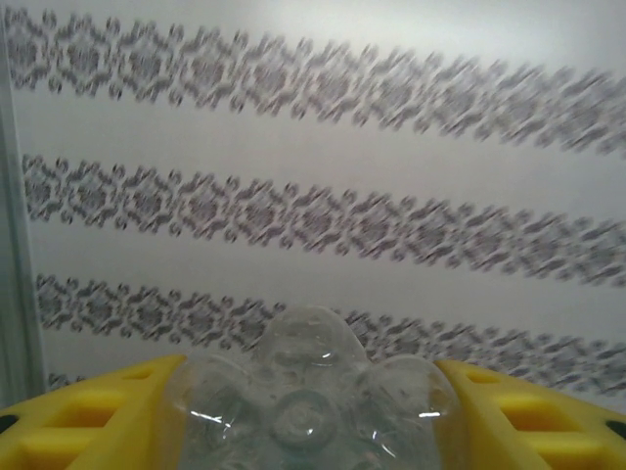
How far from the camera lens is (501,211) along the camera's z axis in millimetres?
390

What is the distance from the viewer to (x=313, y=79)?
36.3cm

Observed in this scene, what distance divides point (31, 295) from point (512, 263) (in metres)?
0.540

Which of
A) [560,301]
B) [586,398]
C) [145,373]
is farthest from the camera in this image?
[586,398]

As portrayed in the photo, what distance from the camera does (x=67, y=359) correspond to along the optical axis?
471 millimetres

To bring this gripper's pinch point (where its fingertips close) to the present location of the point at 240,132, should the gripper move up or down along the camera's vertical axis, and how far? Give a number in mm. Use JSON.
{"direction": "up", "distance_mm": 138}

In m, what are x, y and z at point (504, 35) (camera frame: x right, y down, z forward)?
(0.179, -0.183, 0.343)

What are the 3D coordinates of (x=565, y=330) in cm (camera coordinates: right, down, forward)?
(28.9, 10.3, 42.4)

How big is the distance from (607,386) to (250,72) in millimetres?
525

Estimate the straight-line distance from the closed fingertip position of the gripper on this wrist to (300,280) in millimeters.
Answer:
331

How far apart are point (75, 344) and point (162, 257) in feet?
0.550

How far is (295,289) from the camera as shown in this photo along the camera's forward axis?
0.428 m

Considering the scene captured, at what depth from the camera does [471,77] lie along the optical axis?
0.355 m

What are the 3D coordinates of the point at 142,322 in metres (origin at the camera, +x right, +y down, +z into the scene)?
(-0.193, 0.099, 0.450)

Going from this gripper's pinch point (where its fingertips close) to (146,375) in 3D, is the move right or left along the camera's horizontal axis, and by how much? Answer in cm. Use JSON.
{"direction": "left", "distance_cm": 3.5}

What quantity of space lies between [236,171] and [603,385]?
0.481 meters

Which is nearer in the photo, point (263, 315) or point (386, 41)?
point (386, 41)

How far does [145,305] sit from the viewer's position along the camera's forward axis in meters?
0.443

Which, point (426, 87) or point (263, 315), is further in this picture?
point (263, 315)

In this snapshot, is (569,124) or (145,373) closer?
(145,373)

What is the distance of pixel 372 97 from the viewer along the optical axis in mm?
365

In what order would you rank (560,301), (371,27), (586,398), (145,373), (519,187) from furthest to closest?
(586,398) → (560,301) → (519,187) → (371,27) → (145,373)

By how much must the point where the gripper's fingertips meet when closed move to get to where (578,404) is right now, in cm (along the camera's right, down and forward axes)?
(4.9, -0.4, -2.5)

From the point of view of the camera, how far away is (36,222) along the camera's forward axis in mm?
417

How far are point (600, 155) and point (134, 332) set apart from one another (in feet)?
1.747

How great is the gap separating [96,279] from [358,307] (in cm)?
29.9

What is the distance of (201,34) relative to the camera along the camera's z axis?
1.166ft
